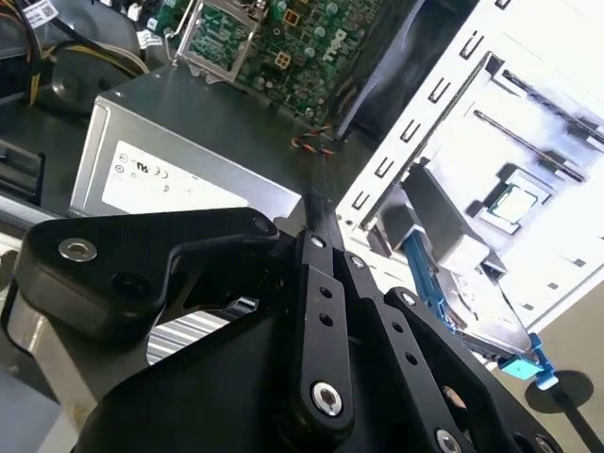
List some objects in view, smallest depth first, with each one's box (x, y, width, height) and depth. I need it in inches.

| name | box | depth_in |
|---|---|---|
| metal power supply | [70, 67, 234, 151] | 8.0 |
| black cable | [13, 0, 29, 102] | 10.6 |
| orange and black wire | [291, 124, 46, 33] | 11.3 |
| blue drive bracket | [498, 333, 61, 58] | 11.6 |
| black cable | [15, 0, 93, 55] | 11.6 |
| blue drive bracket | [402, 230, 54, 102] | 12.1 |
| green circuit board | [190, 0, 193, 125] | 12.2 |

